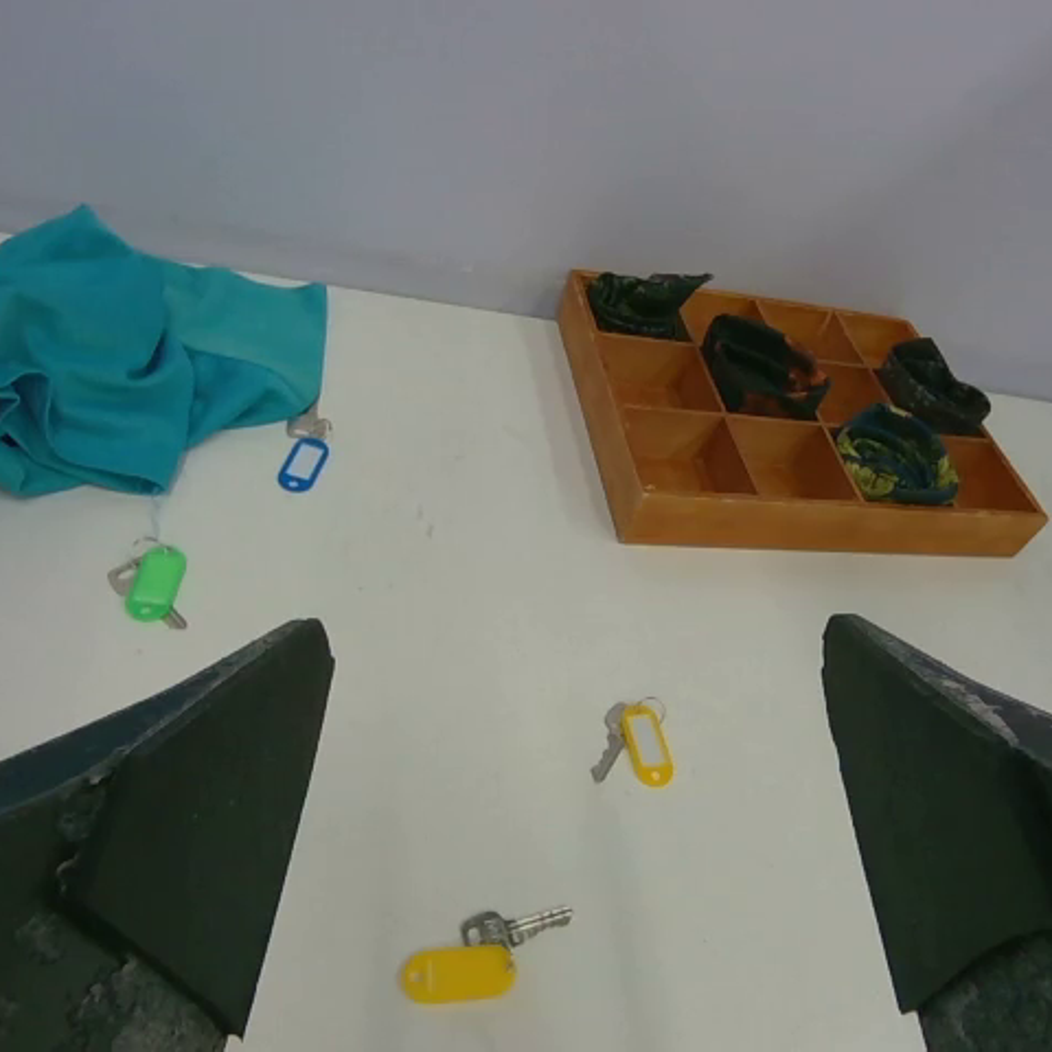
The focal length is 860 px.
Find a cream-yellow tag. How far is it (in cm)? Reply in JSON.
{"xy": [636, 744], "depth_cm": 46.8}
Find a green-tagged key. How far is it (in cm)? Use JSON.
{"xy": [152, 584], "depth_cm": 44.9}
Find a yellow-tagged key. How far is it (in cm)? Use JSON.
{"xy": [465, 965], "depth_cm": 36.5}
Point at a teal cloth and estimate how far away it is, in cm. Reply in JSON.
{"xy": [71, 353], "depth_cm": 47.2}
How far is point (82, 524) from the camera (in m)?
0.465
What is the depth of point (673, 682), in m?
0.508
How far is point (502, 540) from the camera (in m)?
0.546
